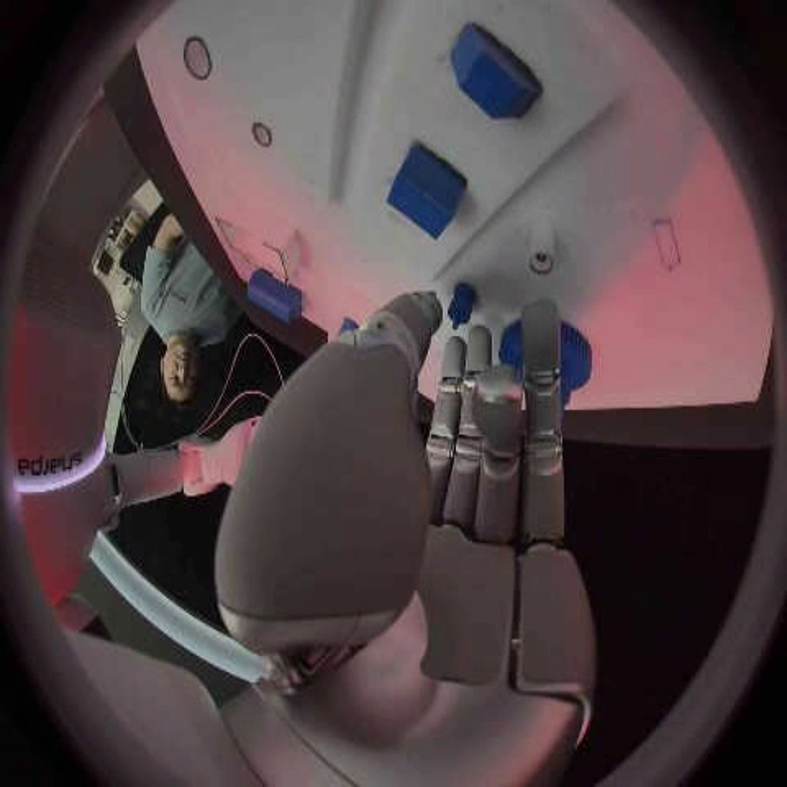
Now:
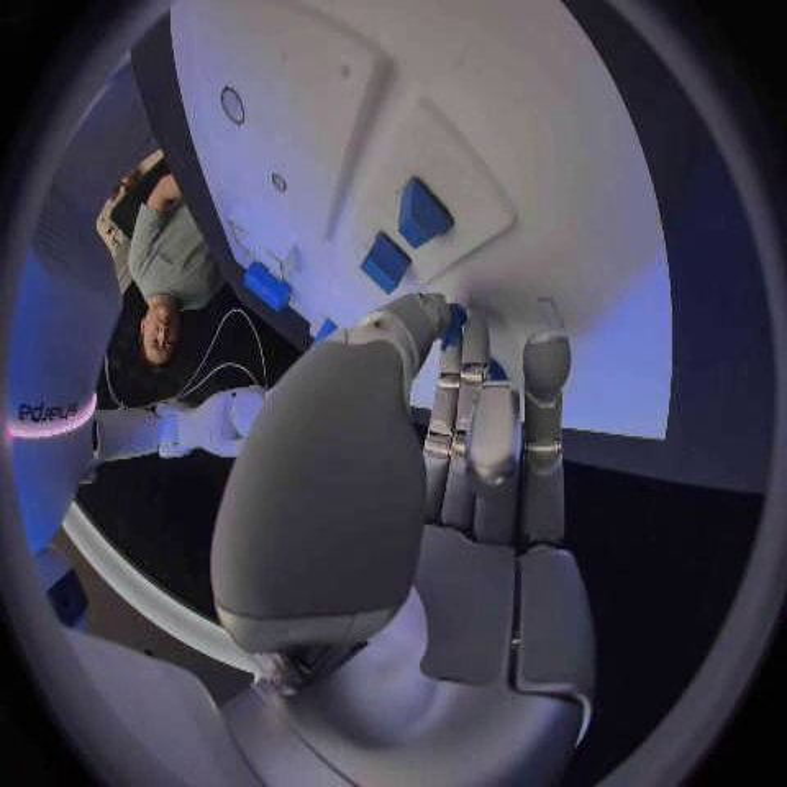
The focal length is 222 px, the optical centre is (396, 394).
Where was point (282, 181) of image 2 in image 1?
[266, 130]
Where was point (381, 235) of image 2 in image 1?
[416, 147]
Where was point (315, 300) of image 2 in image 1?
[331, 300]
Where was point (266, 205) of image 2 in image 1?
[253, 180]
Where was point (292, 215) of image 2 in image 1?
[285, 178]
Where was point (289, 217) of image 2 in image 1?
[281, 183]
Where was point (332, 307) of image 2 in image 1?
[351, 304]
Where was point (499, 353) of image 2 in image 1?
[587, 319]
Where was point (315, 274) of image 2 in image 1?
[326, 262]
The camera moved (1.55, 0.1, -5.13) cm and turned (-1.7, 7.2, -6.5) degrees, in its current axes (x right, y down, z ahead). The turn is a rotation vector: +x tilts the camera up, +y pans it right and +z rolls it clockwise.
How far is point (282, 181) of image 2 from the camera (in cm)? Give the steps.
Same point in image 1: (266, 130)
Lens distortion: too large to triangulate
Estimated depth ≈ 10.3 cm
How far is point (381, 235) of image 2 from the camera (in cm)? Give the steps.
Same point in image 1: (416, 147)
Lens distortion: too large to triangulate
Estimated depth ≈ 10.8 cm
